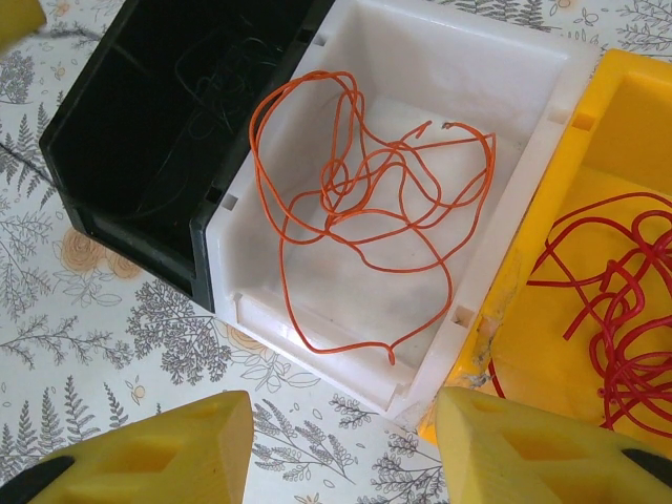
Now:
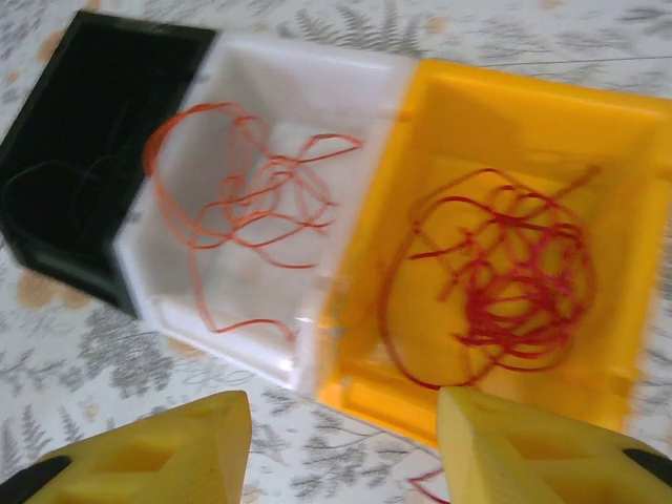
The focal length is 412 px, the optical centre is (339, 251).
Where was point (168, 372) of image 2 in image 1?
[224, 362]
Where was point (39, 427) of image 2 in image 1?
[81, 401]
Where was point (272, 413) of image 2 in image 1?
[340, 423]
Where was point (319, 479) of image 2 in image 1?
[386, 502]
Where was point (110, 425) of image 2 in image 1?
[158, 411]
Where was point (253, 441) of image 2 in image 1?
[316, 451]
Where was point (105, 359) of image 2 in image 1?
[155, 339]
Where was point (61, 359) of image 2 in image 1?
[107, 332]
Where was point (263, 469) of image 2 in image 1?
[325, 483]
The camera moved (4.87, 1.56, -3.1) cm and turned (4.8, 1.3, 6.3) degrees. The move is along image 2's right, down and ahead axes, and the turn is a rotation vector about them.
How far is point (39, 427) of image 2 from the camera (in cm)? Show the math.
Same point in image 1: (81, 401)
Lens distortion: small
With the camera's turn undone = (81, 401) rotated by (-4.8, -1.3, -6.3) degrees = (79, 474)
Parallax in y = 474 - 427 = 47 px
Pixels from centre = 474 - 251 = 223 px
Depth = (focal length × move down - pixels from centre × move ahead) / parallax = (412 × 1.56 - 223 × (-3.1)) / 47 = (642.72 - (-691.3)) / 47 = 1334.02 / 47 = 28.4 cm
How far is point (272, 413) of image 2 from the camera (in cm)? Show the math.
Same point in image 1: (340, 423)
Lens distortion: small
With the camera's turn undone = (340, 423) rotated by (-4.8, -1.3, -6.3) degrees = (352, 464)
Parallax in x = 352 - 272 = 80 px
Pixels from centre = 352 - 339 = 13 px
Depth = (focal length × move right - pixels from centre × move ahead) / parallax = (412 × 4.87 - 13 × (-3.1)) / 80 = (2006.44 - (-40.3)) / 80 = 2046.74 / 80 = 25.6 cm
